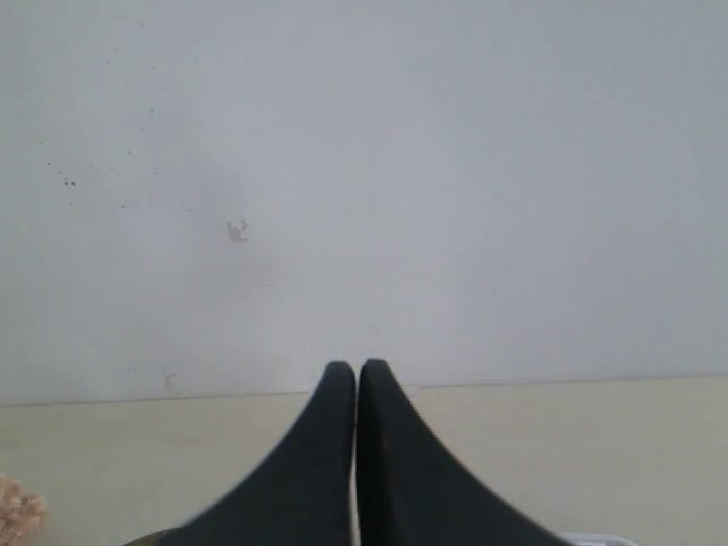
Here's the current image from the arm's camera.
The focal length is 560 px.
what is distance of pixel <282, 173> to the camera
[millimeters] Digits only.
647
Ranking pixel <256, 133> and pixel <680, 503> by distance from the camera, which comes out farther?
pixel <256, 133>
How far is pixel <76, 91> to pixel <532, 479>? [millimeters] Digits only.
642
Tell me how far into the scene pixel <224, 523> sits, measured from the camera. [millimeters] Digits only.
62
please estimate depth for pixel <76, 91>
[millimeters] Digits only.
648
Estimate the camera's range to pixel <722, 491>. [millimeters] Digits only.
492
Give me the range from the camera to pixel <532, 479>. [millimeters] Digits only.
541
